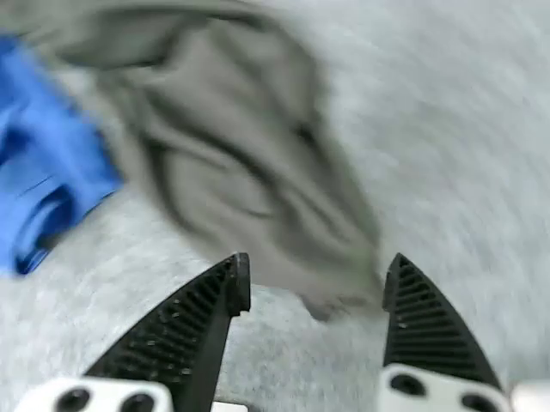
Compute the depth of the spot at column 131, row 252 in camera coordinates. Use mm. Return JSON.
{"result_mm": 274}
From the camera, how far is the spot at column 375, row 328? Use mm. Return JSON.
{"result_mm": 285}
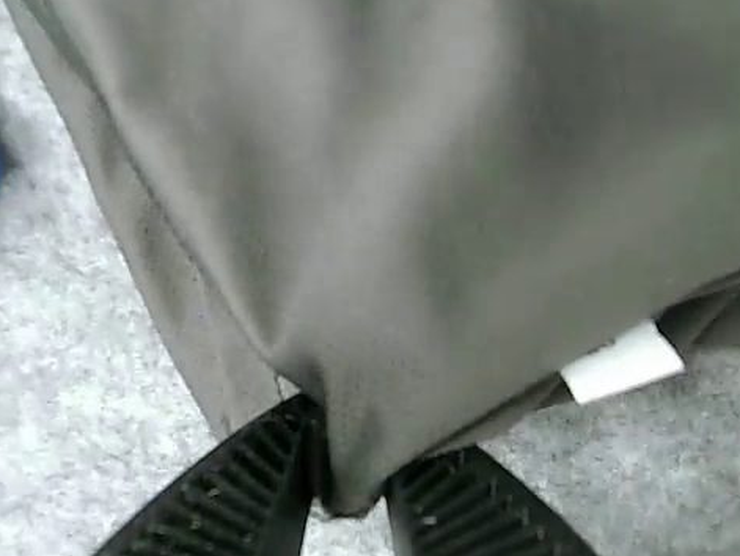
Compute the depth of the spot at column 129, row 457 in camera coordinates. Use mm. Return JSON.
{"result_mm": 144}
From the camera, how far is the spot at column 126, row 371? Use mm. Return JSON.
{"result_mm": 143}
